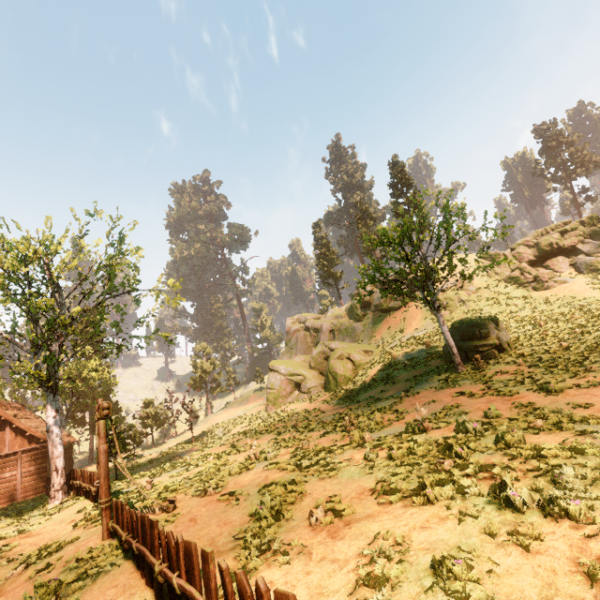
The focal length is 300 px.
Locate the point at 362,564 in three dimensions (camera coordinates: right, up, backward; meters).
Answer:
(1.00, -4.25, -4.82)

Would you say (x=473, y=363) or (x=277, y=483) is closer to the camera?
(x=277, y=483)

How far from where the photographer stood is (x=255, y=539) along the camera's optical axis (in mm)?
6559

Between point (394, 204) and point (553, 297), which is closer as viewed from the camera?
point (553, 297)

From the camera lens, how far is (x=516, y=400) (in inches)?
436

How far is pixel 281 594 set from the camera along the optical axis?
309 cm

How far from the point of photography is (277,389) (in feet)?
105

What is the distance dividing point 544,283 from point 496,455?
25.3m

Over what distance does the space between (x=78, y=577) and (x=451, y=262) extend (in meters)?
20.1

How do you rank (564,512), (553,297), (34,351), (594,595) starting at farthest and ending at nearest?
1. (553,297)
2. (34,351)
3. (564,512)
4. (594,595)

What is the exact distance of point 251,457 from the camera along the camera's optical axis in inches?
514

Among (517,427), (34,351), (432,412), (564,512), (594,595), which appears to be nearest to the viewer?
(594,595)

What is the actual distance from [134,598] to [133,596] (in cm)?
8

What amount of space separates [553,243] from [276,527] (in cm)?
3432

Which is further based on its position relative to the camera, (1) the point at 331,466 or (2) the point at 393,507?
(1) the point at 331,466

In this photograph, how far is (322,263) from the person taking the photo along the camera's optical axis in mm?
51969

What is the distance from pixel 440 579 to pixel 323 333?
3881 centimetres

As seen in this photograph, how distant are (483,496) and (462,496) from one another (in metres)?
0.36

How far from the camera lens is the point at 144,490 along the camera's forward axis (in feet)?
40.8

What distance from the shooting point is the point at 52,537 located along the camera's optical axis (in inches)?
400

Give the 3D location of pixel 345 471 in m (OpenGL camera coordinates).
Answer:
(1.33, -5.01, -8.79)

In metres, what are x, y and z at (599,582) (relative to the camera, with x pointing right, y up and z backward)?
(3.47, -3.27, -3.47)

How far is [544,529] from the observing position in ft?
14.9
